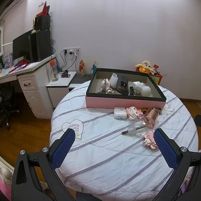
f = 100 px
What width must the gripper clear to close on the white earbud case at pixel column 119, row 112? Give it in m. Answer: 0.041 metres
What depth would a depth sensor at the camera report for the low side cabinet at pixel column 61, row 86? Give it in m. Answer: 0.953 metres
Length of the straight line joining the white earbud case at pixel column 119, row 112 and the small doll at pixel column 106, row 86? Give it in m. Answer: 0.133 metres
Which of the round table at pixel column 100, row 148 or the pink-sided box at pixel column 125, row 104 is the shorter distance from the camera? Answer: the round table
